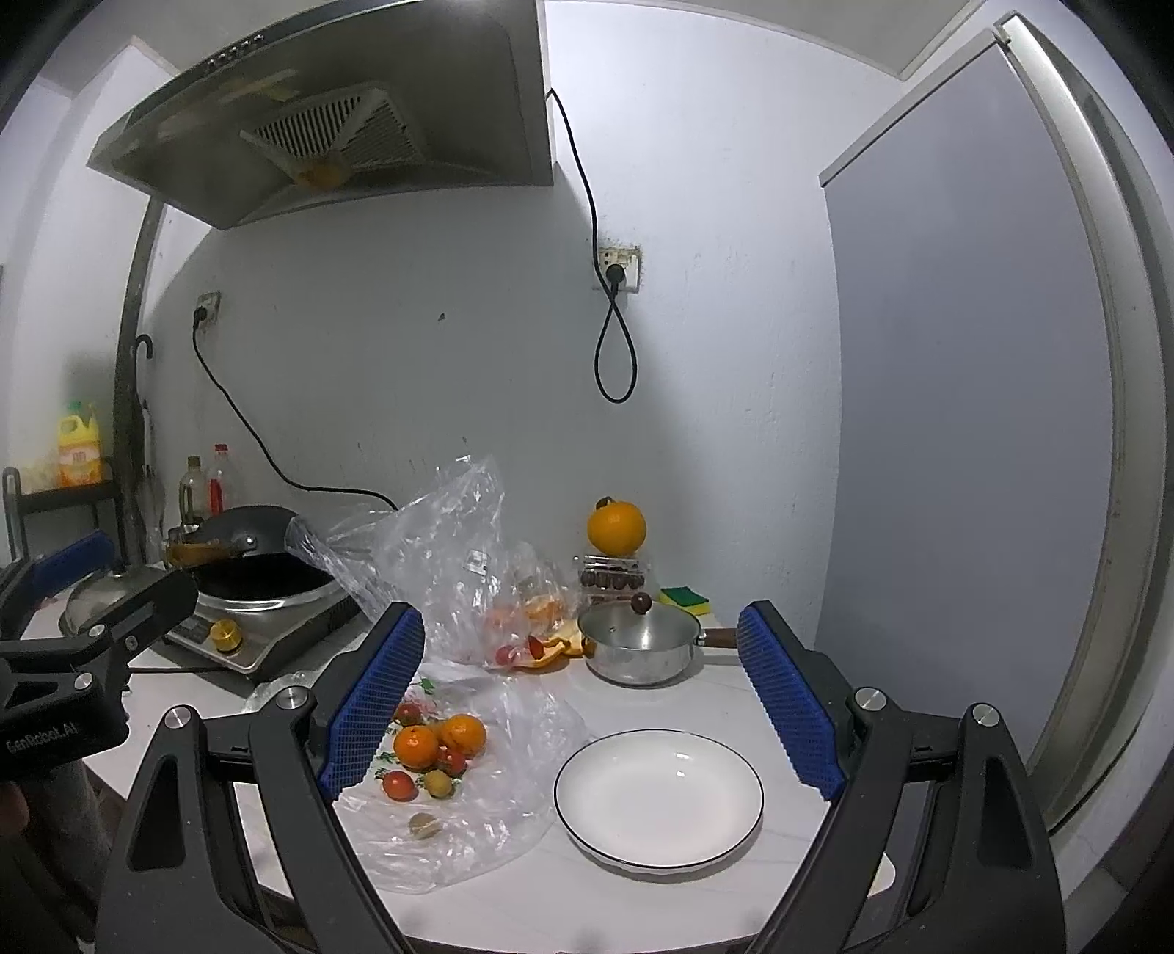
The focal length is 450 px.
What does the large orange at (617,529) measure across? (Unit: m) 0.098
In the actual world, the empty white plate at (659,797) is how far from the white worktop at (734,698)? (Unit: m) 0.211
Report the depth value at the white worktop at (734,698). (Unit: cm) 49.7
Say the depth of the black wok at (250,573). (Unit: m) 0.530
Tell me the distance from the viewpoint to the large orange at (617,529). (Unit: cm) 70.9
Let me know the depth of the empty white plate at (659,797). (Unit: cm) 32.7
